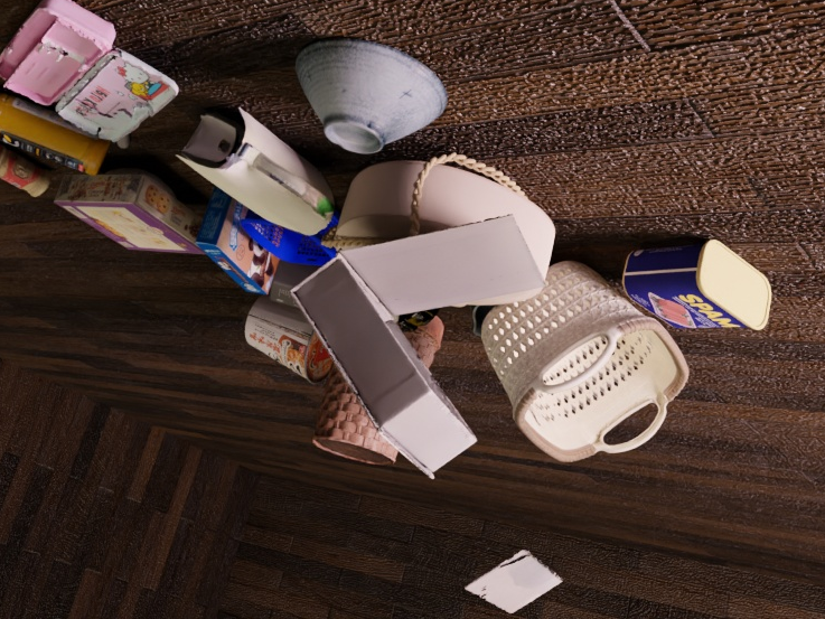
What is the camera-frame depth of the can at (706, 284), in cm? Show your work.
Opposite edges: (622, 282), (771, 286)
Real size across the line of sight ≈ 14.9 cm
Apparent size = √((771 - 622)² + (286 - 282)²) = 149 px
Focal length ≈ 1030 px
Distance from the camera = focal length · real size / apparent size = 1030 · 14.9 / 149 = 103.0 cm
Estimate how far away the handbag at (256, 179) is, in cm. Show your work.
Opposite edges: (198, 123), (330, 223)
Real size across the line of sight ≈ 16.6 cm
Apparent size = √((330 - 198)² + (223 - 123)²) = 166 px
Distance from the camera = focal length · real size / apparent size = 1030 · 16.6 / 166 = 103.0 cm
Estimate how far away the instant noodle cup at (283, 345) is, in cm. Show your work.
Opposite edges: (247, 312), (332, 365)
Real size across the line of sight ≈ 15.1 cm
Apparent size = √((332 - 247)² + (365 - 312)²) = 100 px
Distance from the camera = focal length · real size / apparent size = 1030 · 15.1 / 100 = 155.5 cm
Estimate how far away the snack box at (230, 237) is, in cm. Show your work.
Opposite edges: (204, 212), (274, 276)
Real size across the line of sight ≈ 11.5 cm
Apparent size = √((274 - 204)² + (276 - 212)²) = 95 px
Distance from the camera = focal length · real size / apparent size = 1030 · 11.5 / 95 = 124.7 cm
